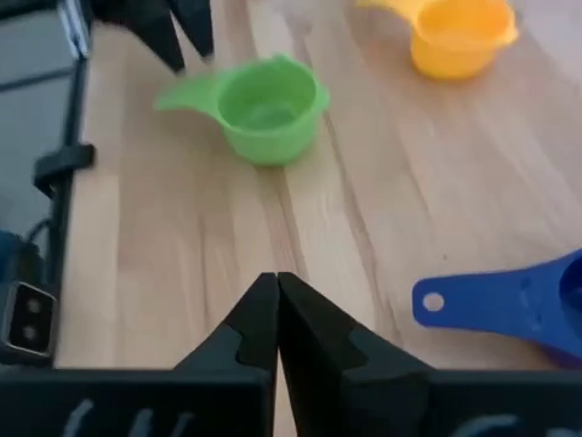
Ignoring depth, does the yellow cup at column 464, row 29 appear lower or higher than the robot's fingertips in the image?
higher
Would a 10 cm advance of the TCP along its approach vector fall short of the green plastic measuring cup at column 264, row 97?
yes
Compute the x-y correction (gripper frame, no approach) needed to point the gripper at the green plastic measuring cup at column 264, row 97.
1.1 cm right / 3.7 cm up
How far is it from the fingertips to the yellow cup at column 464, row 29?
31.0 cm
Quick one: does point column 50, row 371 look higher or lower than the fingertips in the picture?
lower
